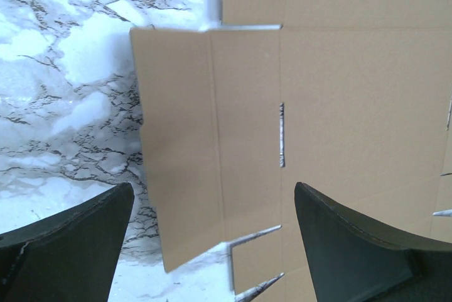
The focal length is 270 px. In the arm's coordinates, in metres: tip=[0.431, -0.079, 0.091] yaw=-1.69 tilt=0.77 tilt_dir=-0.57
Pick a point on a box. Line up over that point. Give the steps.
Box: at (370, 66)
Spot straight below the gripper: (179, 161)
Gap right in the picture ≈ 0.196 m
Gap up in the picture ≈ 0.082 m
Picture right, in the arm's axes = (cos(yaw), sin(yaw)) = (cos(-1.69), sin(-1.69)) = (-0.119, -0.993)
Picture up, in the arm's axes = (-sin(yaw), cos(yaw)) = (0.993, -0.119)
Move = gap right · picture right + gap up · picture up = 0.196 · (-0.119, -0.993) + 0.082 · (0.993, -0.119) = (0.058, -0.204) m
Target = tip + move = (0.431, -0.079) + (0.058, -0.204) = (0.489, -0.283) m
Distance to move = √(0.058² + (-0.204)²) = 0.212 m
Lined up to begin with (within 0.02 m)? 0.212 ≥ 0.02, so no
